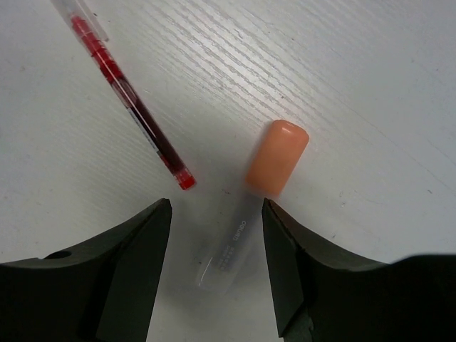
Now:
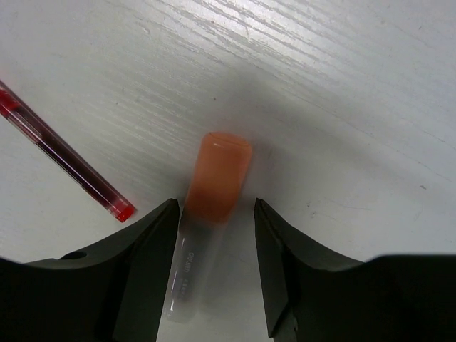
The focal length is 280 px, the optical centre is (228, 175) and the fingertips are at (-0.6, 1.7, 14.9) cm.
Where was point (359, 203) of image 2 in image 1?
[380, 199]
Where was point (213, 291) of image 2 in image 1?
[246, 268]
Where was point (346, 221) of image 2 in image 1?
[369, 214]
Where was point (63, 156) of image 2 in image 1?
[149, 124]
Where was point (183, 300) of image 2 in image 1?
[225, 269]
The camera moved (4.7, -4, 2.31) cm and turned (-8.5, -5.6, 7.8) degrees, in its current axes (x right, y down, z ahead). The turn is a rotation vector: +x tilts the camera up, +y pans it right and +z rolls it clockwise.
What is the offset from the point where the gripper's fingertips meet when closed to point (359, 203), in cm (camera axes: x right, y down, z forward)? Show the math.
In image 1: (380, 199)
Lens distortion: small
Without the rotation = (380, 199) rotated by (8.5, 5.6, -7.8) degrees = (417, 133)
Shift in y = 133 − 203 = -70 px
Pixels from centre = 133 − 175 = -42 px
Depth = (focal length × move down − pixels from centre × move ahead) / shift = (280 × (-4) − (-42) × 2.31) / (-70) = (-1120 − (-97.02)) / (-70) = -1022.98 / (-70) = 14.6 cm
Right of the camera = (x − centre x) × depth / focal length = (359 − 228) × 14.6 / 280 = 6.8 cm
Down from the camera = (y − centre y) × depth / focal length = (203 − 175) × 14.6 / 280 = 1.5 cm
From the fingertips = (right, down, depth) − fingertips = (6.8, 1.5, 14.6) − (-0.6, 1.7, 14.9) = (7.4, -0.2, -0.3) cm
Between the fingers? no
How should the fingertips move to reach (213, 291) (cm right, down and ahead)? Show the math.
In image 1: (246, 268)
Lens distortion: small
Without the rotation = (246, 268) rotated by (8.5, 5.6, -7.8) degrees = (282, 220)
Shift in y = 220 − 291 = -71 px
Pixels from centre = 220 − 175 = 45 px
Depth = (focal length × move down − pixels from centre × move ahead) / shift = (280 × (-4) − 45 × 2.31) / (-71) = (-1120 − 103.95) / (-71) = -1223.95 / (-71) = 17.2 cm
Right of the camera = (x − centre x) × depth / focal length = (213 − 228) × 17.2 / 280 = -0.9 cm
Down from the camera = (y − centre y) × depth / focal length = (291 − 175) × 17.2 / 280 = 7.1 cm
From the fingertips = (right, down, depth) − fingertips = (-0.9, 7.1, 17.2) − (-0.6, 1.7, 14.9) = (-0.3, 5.4, 2.3) cm
Between the fingers? no
